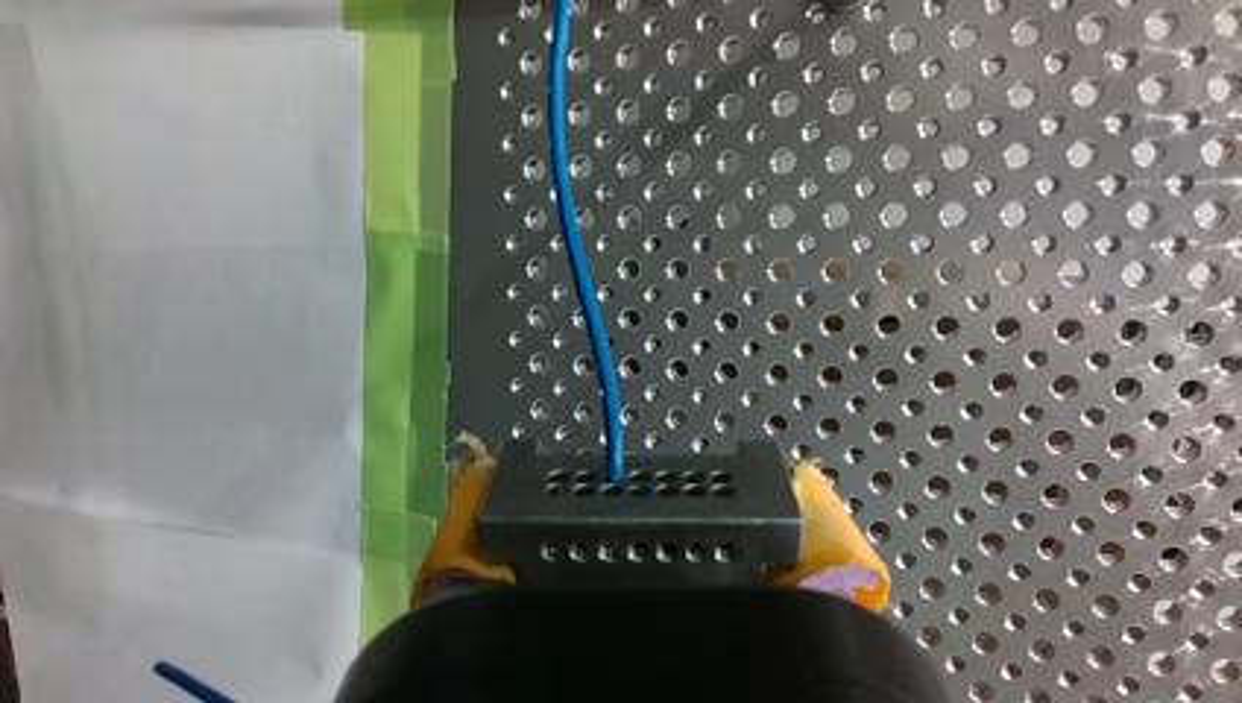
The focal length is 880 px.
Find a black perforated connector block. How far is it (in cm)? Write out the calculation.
Pixel: (686, 525)
Endpoints: (481, 515), (798, 515)
Span in pixels = 798 − 481 = 317 px
Actual span ≈ 4.0 cm
Distance from the camera = focal length × actual span ÷ span in pixels = 880 × 4.0 ÷ 317 = 11.1 cm
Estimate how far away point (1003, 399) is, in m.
0.321
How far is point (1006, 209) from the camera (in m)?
0.312
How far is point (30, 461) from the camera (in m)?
0.504
